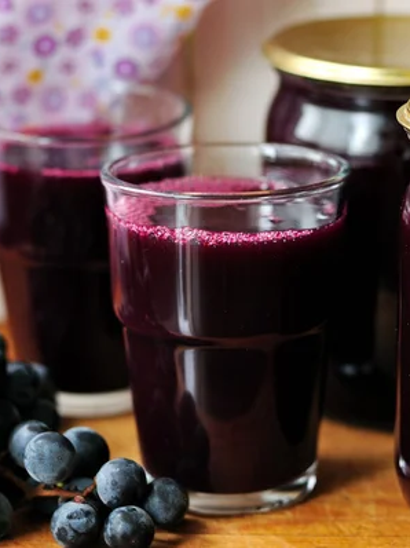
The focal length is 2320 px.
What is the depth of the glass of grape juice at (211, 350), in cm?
65.0
